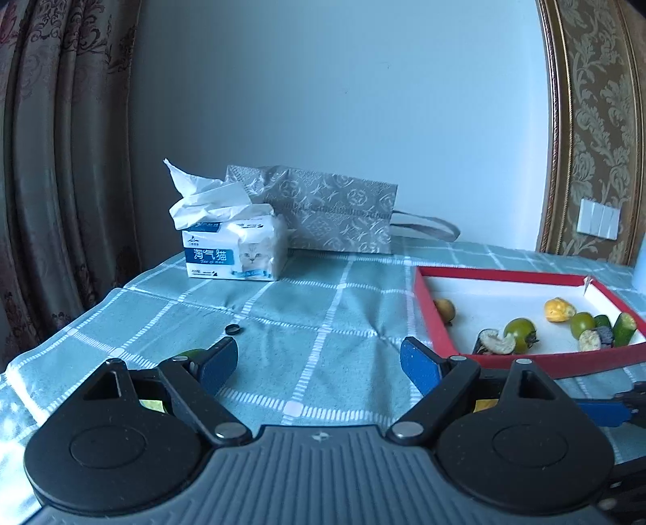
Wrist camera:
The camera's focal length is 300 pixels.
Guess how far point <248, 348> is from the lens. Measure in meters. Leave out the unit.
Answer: 0.263
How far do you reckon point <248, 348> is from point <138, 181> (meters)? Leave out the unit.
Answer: 0.895
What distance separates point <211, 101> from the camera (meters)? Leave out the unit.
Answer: 0.740
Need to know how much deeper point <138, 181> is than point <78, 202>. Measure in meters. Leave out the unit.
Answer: 0.258
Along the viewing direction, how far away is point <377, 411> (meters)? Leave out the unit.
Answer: 0.194
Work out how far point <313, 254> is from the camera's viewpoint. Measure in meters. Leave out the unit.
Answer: 0.491
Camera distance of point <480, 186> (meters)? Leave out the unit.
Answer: 0.684
